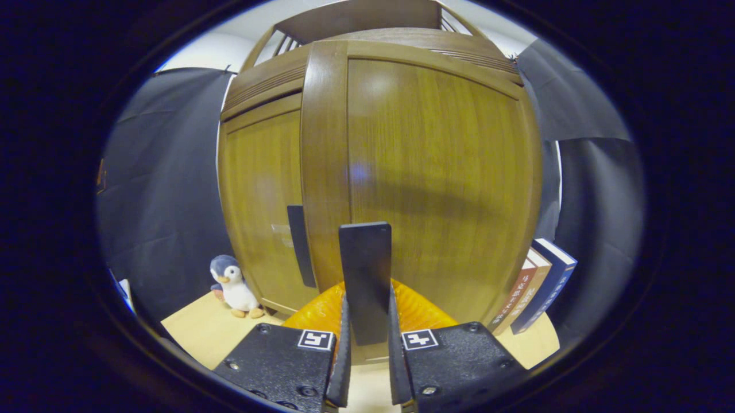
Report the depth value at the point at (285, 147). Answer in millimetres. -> Approximately 233 mm.
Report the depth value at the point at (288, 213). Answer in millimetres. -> Approximately 220 mm.
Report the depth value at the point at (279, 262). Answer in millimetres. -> Approximately 305 mm.
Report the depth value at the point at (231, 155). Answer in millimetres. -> Approximately 256 mm.
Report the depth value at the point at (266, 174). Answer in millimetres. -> Approximately 253 mm.
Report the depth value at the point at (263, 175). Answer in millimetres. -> Approximately 254 mm.
